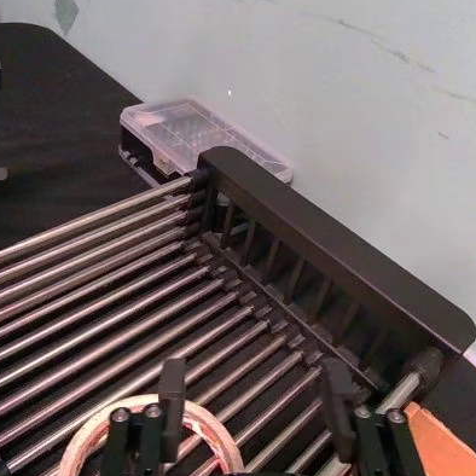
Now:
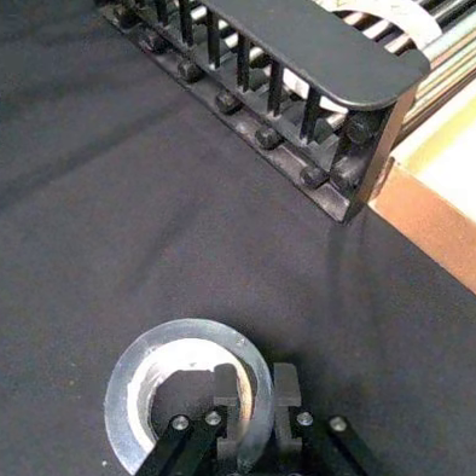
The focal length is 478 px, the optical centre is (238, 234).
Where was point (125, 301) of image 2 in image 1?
out of view
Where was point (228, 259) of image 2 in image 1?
out of view
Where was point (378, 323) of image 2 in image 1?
out of view
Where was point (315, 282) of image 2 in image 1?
out of view
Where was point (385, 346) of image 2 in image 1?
out of view
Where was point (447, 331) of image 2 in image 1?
out of view
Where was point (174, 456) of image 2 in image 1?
on the gripper
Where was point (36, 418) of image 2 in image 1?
out of view
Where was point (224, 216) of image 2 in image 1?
out of view
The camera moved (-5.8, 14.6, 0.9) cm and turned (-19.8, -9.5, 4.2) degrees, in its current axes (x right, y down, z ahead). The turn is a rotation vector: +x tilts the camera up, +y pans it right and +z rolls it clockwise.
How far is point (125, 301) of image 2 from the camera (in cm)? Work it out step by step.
In image 1: out of view, so can't triangulate
Depth by eye ≈ 20.5 cm
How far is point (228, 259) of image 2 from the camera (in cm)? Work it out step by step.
In image 1: out of view, so can't triangulate
Depth by eye ≈ 21.5 cm
